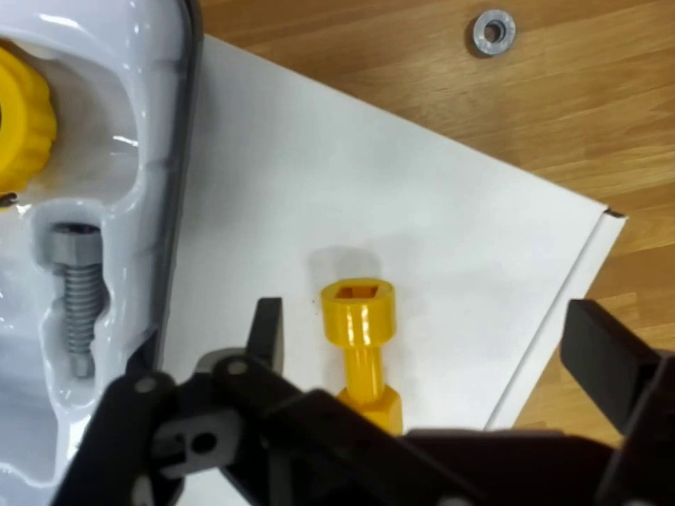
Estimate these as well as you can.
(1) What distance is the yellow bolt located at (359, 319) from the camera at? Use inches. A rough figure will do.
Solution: Depth: 8 inches.
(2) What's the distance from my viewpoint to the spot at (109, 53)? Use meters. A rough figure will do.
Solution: Depth: 0.14 meters.
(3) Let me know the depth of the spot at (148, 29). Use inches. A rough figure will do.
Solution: It's 6 inches away.
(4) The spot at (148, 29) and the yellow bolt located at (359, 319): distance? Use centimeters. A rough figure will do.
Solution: Close to 12 centimeters.
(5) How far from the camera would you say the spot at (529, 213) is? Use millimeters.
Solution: The camera is 212 millimeters from the spot at (529, 213).
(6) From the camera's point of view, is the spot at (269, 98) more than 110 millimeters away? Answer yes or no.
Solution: yes
